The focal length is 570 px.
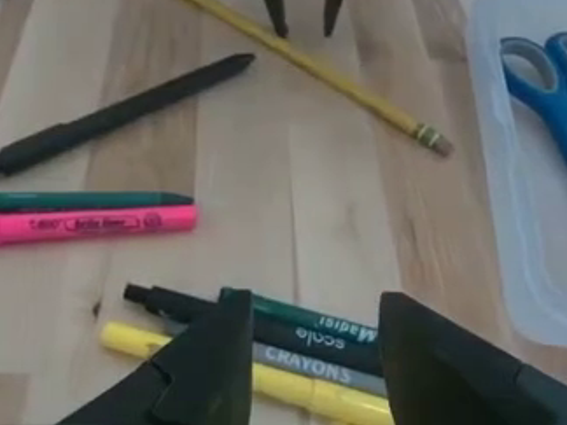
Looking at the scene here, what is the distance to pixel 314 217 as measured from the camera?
0.249m

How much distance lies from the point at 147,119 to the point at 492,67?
0.548 ft

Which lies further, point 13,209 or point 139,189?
point 139,189

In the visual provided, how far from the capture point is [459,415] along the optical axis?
7.3 cm

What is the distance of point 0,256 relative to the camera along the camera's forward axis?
0.211 meters

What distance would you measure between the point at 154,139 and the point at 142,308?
0.085m

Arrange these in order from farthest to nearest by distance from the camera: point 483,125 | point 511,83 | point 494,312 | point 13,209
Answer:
point 511,83 > point 483,125 > point 494,312 > point 13,209

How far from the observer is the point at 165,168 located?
24.9cm

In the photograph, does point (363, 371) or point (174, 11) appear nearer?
point (363, 371)

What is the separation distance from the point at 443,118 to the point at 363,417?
0.172 meters

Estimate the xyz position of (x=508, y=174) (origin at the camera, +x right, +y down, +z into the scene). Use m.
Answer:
(0.094, -0.016, 0.241)

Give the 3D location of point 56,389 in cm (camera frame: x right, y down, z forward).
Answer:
(-7.6, 5.9, 18.8)

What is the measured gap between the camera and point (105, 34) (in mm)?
292

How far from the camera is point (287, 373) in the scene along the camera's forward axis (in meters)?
0.198

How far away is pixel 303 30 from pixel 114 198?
15.9 centimetres

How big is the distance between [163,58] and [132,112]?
4.6 centimetres

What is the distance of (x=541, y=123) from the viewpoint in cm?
30.8

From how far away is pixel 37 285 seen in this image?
207mm

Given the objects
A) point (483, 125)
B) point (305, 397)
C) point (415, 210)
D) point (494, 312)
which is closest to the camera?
point (305, 397)

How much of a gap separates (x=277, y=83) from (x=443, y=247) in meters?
0.118

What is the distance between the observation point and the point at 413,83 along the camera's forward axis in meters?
0.314

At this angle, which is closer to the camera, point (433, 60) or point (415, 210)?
point (415, 210)

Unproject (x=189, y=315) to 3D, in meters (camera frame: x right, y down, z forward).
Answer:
(-0.034, 0.037, 0.204)
